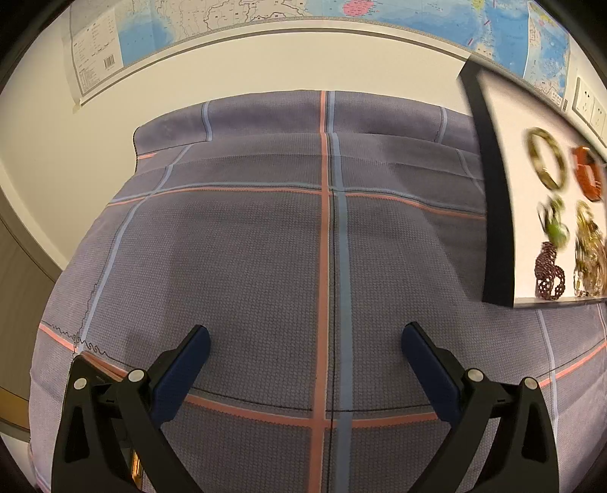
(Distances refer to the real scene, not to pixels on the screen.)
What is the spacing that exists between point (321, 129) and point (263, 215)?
191 millimetres

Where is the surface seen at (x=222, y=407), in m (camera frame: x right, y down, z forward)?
(-0.039, 0.069, 0.090)

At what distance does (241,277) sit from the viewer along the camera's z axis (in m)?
0.131

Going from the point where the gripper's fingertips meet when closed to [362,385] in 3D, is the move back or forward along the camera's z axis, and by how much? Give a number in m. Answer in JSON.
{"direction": "back", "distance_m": 0.034}

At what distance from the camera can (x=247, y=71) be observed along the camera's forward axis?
0.232 metres

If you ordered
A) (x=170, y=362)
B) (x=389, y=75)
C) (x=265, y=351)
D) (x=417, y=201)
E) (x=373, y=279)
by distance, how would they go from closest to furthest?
(x=170, y=362)
(x=265, y=351)
(x=373, y=279)
(x=417, y=201)
(x=389, y=75)

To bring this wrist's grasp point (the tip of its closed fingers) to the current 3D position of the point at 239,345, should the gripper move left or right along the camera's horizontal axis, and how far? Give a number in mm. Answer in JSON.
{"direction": "left", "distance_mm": 32}

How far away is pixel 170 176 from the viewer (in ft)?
0.656

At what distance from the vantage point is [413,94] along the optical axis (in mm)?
238

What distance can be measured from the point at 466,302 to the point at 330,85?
301 millimetres

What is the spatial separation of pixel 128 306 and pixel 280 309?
10.2 centimetres

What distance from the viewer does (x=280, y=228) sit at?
0.152m

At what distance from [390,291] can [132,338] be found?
15.6 cm

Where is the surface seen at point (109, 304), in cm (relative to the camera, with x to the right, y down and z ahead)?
(-13.6, 3.0, 11.8)

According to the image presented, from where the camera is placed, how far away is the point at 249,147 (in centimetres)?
22.5

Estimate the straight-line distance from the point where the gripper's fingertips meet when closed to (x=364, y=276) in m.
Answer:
0.044

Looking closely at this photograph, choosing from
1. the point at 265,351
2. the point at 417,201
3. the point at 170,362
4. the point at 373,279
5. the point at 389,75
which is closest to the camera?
the point at 170,362

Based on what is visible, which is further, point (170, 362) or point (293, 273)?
point (293, 273)

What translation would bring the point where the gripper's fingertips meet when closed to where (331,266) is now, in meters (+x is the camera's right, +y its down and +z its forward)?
(0.016, -0.032, 0.005)

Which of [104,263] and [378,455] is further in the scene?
[104,263]

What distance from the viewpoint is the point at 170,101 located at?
25.7 cm

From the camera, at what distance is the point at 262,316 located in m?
0.117

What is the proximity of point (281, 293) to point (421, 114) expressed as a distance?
0.303 metres

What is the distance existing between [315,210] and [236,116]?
0.217m

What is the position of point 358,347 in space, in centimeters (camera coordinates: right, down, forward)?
(2.7, 4.2, 10.7)

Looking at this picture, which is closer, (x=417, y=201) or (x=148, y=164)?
(x=417, y=201)

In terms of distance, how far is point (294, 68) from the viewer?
230 millimetres
